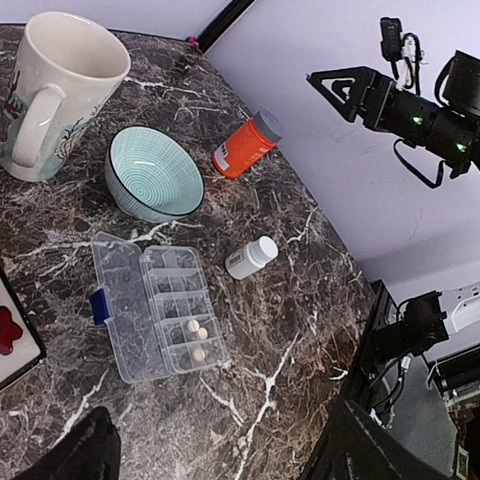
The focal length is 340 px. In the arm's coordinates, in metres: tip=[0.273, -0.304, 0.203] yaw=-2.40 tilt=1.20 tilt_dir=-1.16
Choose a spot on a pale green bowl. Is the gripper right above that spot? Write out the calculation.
Pale green bowl: at (153, 179)
Spot straight below the gripper: (60, 437)
Error right in the image ≈ 0.035 m
Error up in the image ≈ 0.273 m
Image right, in the arm's axes = (cos(yaw), sin(yaw)) = (cos(-2.40), sin(-2.40)) = (-0.737, -0.675)
Image up, in the arm's axes = (-sin(yaw), cos(yaw)) = (0.675, -0.737)
Move = error right × image right + error up × image up = 0.035 × (-0.737, -0.675) + 0.273 × (0.675, -0.737) = (0.158, -0.225) m
Target = tip + move = (0.273, -0.304) + (0.158, -0.225) = (0.431, -0.529) m
Length of the move = √(0.158² + (-0.225)²) = 0.275 m
Lined up (within 0.02 m)? 0.275 ≥ 0.02, so no
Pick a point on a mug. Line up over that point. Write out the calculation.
Mug: at (51, 89)
Spot straight below the gripper: (60, 437)
Error right in the image ≈ -0.097 m
Error up in the image ≈ 0.190 m
Image right, in the arm's axes = (cos(yaw), sin(yaw)) = (cos(-2.40), sin(-2.40)) = (-0.737, -0.675)
Image up, in the arm's axes = (-sin(yaw), cos(yaw)) = (0.675, -0.737)
Move = error right × image right + error up × image up = -0.097 × (-0.737, -0.675) + 0.190 × (0.675, -0.737) = (0.200, -0.075) m
Target = tip + move = (0.273, -0.304) + (0.200, -0.075) = (0.473, -0.379) m
Length of the move = √(0.200² + (-0.075)²) = 0.214 m
Lined up before moving (within 0.02 m)? 0.214 ≥ 0.02, so no
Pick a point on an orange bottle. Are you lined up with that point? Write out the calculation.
Orange bottle: at (258, 135)
Spot straight below the gripper: (60, 437)
Error right in the image ≈ 0.144 m
Error up in the image ≈ 0.378 m
Image right, in the arm's axes = (cos(yaw), sin(yaw)) = (cos(-2.40), sin(-2.40)) = (-0.737, -0.675)
Image up, in the arm's axes = (-sin(yaw), cos(yaw)) = (0.675, -0.737)
Move = error right × image right + error up × image up = 0.144 × (-0.737, -0.675) + 0.378 × (0.675, -0.737) = (0.149, -0.376) m
Target = tip + move = (0.273, -0.304) + (0.149, -0.376) = (0.422, -0.680) m
Length of the move = √(0.149² + (-0.376)²) = 0.404 m
Lined up (within 0.02 m)? 0.404 ≥ 0.02, so no
